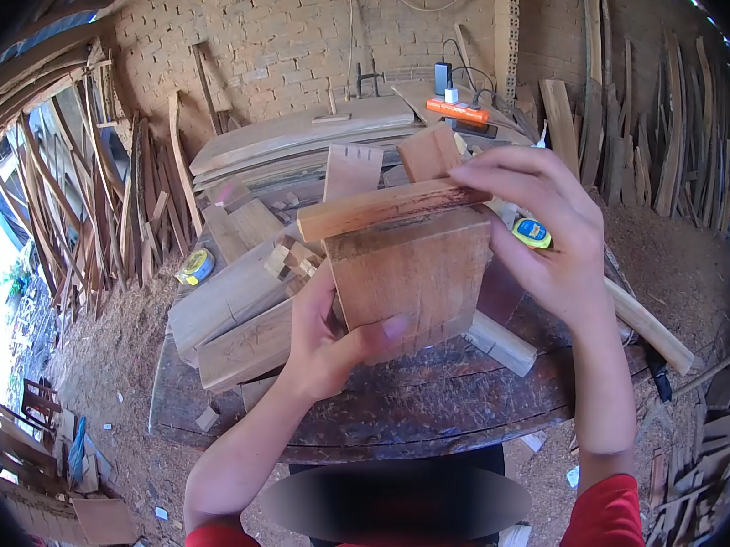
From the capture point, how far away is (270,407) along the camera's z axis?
215 mm

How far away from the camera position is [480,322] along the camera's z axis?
31.0 cm

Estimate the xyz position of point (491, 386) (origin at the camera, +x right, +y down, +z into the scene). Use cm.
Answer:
(14.8, 13.3, 28.7)

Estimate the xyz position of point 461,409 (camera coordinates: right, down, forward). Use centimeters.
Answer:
(10.8, 15.4, 27.7)

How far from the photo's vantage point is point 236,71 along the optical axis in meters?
1.44

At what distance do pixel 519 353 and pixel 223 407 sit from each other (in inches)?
14.70

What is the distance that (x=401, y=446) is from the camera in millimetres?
272

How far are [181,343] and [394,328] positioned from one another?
1.022 feet

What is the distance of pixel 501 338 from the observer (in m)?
0.29

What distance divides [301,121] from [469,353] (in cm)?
84.8

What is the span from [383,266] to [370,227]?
0.03 m

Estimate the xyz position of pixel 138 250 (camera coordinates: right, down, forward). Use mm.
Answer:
(-1703, -175, 1590)

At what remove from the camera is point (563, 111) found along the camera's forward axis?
5.231 feet

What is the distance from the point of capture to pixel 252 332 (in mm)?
299

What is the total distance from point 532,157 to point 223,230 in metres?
0.49

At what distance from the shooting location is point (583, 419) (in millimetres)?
210

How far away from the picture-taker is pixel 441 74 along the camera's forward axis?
77.9 cm

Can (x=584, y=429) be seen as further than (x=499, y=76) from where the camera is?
No

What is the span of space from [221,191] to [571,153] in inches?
92.33
